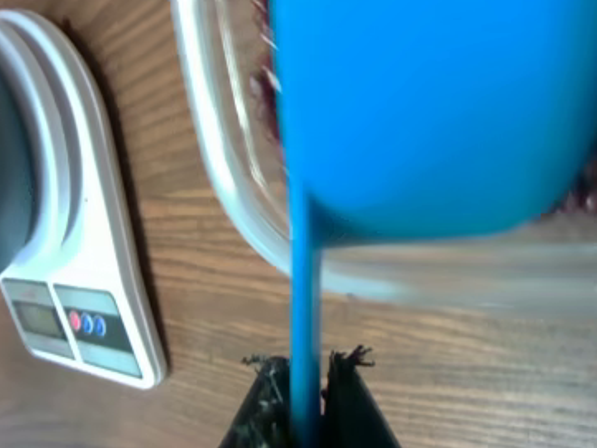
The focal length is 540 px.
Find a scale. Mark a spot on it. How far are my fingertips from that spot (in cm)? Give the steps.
Where the fingertips would meet: at (323, 388), depth: about 9.5 cm
Scale: at (73, 290), depth: about 31.1 cm
Ahead = object depth - fingertip depth = 31.1 - 9.5 = 21.6 cm
Right of the fingertips: about -14.6 cm
Down from the fingertips: about 2.3 cm
Straight-line distance = sqrt(ahead^2 + right^2 + down^2) = sqrt(21.6^2 + (-14.6)^2 + 2.3^2) = 26.2 cm
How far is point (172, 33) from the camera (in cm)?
24.9
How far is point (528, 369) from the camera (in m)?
0.179
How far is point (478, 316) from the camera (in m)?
0.185
